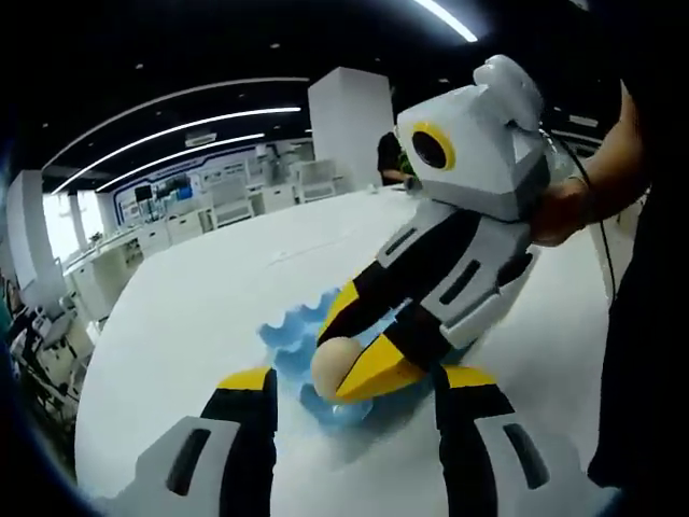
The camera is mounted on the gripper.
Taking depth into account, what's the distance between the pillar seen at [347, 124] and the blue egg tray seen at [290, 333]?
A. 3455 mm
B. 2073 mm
A
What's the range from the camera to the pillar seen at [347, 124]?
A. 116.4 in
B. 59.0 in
A
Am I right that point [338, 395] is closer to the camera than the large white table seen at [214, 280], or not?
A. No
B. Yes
B
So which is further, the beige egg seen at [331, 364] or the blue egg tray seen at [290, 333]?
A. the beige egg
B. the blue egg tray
B
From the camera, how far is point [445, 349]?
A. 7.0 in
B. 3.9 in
B
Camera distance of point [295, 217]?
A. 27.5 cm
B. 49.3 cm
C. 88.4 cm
C
